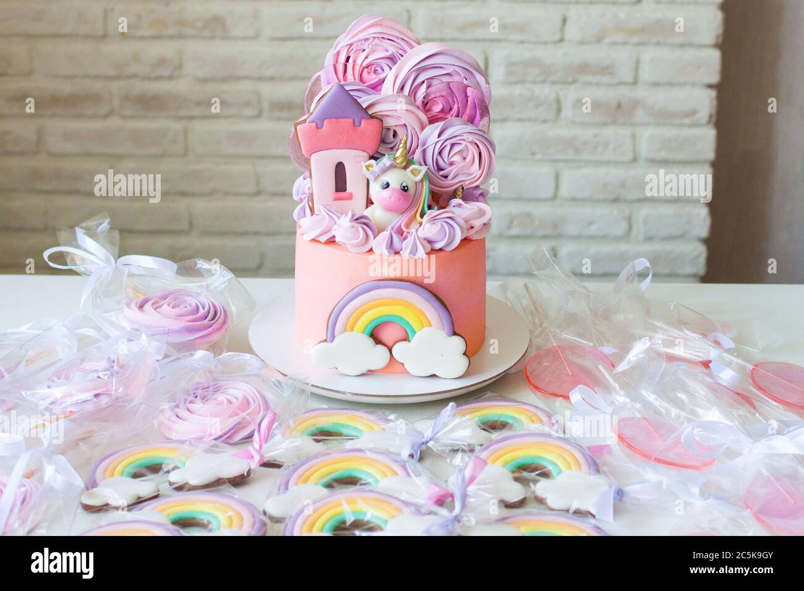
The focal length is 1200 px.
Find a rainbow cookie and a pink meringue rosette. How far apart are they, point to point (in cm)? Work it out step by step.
Rainbow cookie: pixel (156, 460), depth ≈ 84.3 cm
Pink meringue rosette: pixel (216, 412), depth ≈ 88.5 cm
Offset in the image plane ≈ 4.6 cm
Depth offset = 88.5 − 84.3 = 4.2 cm
Straight-line distance = √(offset in the image plane² + depth offset²) = √(4.6² + 4.2²) = 6.2 cm
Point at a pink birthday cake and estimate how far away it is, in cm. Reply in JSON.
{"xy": [391, 204], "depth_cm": 94.0}
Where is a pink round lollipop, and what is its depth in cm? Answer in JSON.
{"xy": [660, 443], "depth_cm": 85.8}
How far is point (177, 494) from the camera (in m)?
0.80
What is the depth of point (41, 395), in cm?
88.4
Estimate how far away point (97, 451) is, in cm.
86.2
